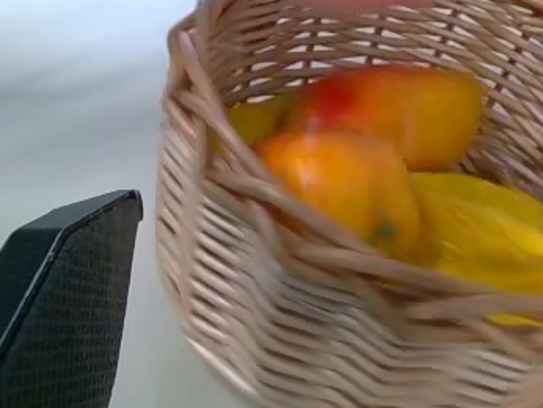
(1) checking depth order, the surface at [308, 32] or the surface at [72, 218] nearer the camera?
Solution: surface at [72, 218]
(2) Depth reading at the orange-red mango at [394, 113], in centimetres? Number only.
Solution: 26.5
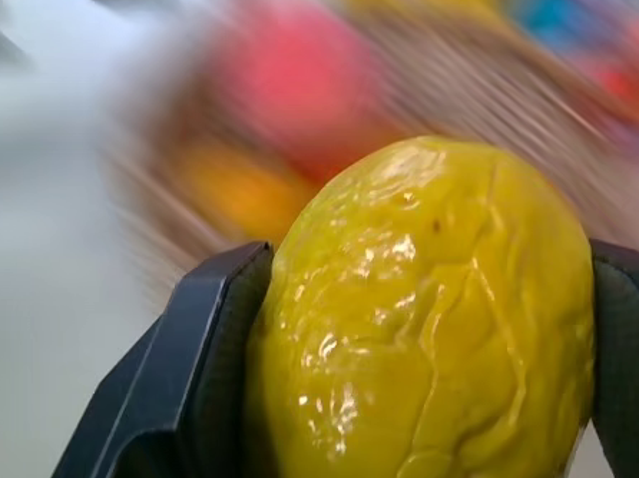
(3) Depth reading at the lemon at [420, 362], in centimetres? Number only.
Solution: 6.6
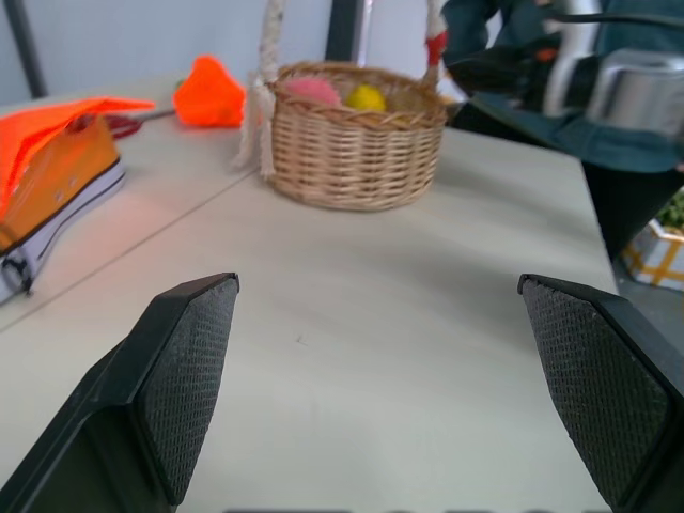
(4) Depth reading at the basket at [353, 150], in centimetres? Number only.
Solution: 38.9
